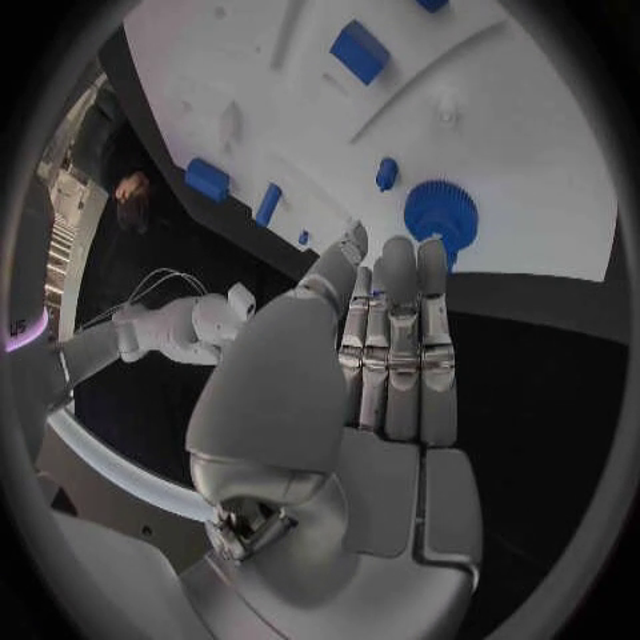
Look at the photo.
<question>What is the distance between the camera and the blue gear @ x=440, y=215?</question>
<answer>4.1 inches</answer>
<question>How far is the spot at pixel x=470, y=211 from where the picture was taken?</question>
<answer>3.6 inches</answer>
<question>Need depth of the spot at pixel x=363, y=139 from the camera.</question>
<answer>3.8 inches</answer>
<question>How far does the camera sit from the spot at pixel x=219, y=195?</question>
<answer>7.9 inches</answer>
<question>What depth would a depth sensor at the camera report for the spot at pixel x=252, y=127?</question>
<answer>4.6 inches</answer>
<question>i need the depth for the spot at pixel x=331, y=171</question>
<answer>5.4 inches</answer>
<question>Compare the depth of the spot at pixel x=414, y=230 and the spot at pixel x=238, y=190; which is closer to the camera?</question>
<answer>The spot at pixel x=414, y=230</answer>
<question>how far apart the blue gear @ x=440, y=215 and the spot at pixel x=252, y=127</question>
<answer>6.4 inches</answer>
